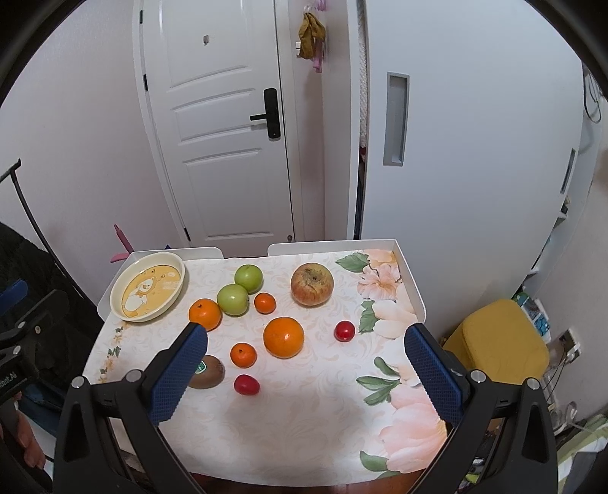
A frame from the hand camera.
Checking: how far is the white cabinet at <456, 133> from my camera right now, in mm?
367 mm
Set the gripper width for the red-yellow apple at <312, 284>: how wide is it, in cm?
6.9 cm
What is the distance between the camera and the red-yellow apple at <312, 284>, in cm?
35.7 cm
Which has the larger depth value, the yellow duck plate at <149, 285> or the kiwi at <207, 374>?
The yellow duck plate
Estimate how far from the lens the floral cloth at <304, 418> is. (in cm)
25.0 cm
